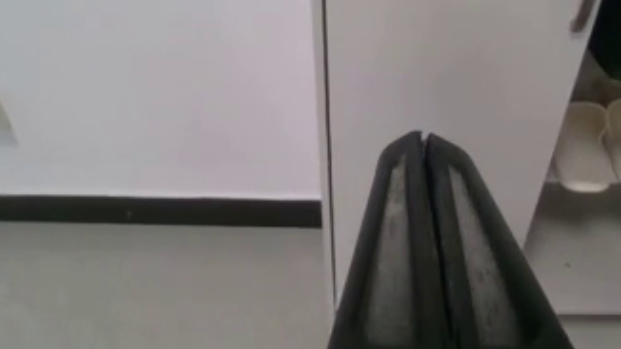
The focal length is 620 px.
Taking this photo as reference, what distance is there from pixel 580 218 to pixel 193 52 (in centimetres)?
68.0

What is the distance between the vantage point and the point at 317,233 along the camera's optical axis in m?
1.196

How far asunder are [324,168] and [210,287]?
527mm

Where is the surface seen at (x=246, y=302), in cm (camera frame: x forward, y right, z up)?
(110.9, -10.9, -22.3)

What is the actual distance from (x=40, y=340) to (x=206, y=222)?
338 mm

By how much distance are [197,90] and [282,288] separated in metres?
0.377

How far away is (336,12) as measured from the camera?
55.2cm

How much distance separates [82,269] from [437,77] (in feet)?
2.714

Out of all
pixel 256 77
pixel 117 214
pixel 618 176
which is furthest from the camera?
pixel 117 214

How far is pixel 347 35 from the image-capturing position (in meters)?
0.568

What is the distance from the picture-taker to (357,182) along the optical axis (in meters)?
0.704

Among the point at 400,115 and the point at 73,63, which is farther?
the point at 73,63

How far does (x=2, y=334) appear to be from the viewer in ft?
3.609

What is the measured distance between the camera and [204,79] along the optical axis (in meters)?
0.991

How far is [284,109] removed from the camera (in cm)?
102.4

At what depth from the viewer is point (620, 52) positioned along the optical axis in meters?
0.607

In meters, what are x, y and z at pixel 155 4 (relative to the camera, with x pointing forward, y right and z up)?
(0.906, -0.215, 0.238)

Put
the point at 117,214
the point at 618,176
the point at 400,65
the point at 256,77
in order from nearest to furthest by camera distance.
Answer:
the point at 400,65 → the point at 618,176 → the point at 256,77 → the point at 117,214

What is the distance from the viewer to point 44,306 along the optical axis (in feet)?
3.708

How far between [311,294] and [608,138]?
56.3cm

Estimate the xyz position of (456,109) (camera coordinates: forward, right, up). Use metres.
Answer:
(0.631, 0.150, 0.067)

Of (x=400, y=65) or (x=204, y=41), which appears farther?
(x=204, y=41)

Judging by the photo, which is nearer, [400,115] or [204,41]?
[400,115]
